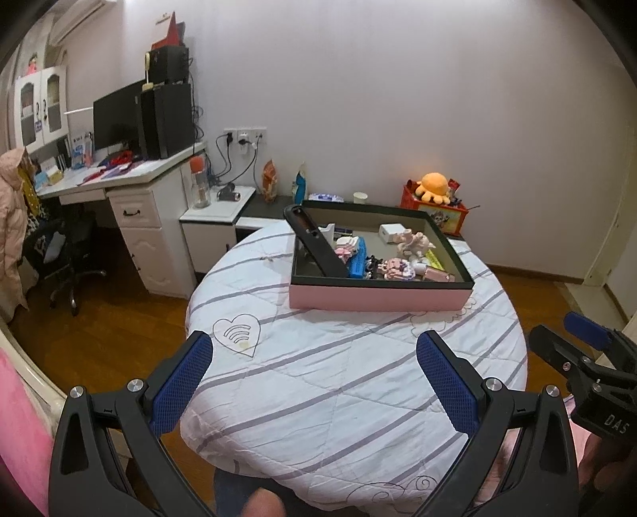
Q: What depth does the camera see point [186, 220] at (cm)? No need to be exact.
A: Approx. 108 cm
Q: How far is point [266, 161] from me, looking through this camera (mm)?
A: Approx. 1268 mm
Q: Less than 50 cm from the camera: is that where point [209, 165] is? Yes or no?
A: No
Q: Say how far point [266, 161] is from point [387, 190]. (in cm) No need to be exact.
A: Approx. 70 cm
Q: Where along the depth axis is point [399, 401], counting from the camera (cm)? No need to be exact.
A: Approx. 24 cm
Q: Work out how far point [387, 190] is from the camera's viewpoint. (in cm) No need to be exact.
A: Approx. 132 cm
